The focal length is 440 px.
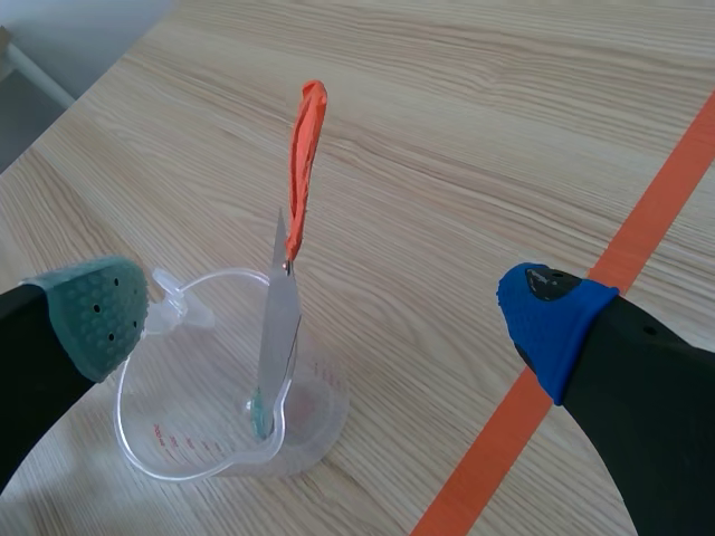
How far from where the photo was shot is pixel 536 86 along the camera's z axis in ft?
1.015

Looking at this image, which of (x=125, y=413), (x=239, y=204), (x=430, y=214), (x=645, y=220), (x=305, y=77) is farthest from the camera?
(x=305, y=77)

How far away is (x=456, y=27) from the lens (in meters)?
0.371

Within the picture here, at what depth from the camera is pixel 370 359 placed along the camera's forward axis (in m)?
0.257

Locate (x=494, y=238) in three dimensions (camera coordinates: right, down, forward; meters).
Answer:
(0.079, -0.017, 0.265)

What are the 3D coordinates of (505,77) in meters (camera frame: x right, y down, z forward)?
(0.105, -0.141, 0.324)

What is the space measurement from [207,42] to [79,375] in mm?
537

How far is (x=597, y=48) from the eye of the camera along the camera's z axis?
30.6 centimetres

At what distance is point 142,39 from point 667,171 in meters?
0.645

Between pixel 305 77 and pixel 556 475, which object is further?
pixel 305 77

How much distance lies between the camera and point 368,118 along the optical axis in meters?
0.356

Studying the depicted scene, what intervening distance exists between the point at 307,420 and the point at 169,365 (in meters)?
0.083

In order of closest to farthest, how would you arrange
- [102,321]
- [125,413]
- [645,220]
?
[102,321] → [125,413] → [645,220]

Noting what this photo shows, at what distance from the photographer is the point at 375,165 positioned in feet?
1.078

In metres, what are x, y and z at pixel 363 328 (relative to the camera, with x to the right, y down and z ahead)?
(-0.001, 0.039, 0.268)

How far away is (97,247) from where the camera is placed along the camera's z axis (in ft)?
1.332

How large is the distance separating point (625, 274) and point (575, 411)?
0.166 m

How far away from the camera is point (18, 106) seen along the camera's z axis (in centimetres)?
100.1

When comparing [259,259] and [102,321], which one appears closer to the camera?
[102,321]

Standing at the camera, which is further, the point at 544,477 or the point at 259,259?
the point at 259,259

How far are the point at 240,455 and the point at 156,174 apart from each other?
13.70 inches

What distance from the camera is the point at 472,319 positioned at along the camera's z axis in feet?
0.809

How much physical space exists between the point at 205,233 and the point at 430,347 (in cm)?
21.7
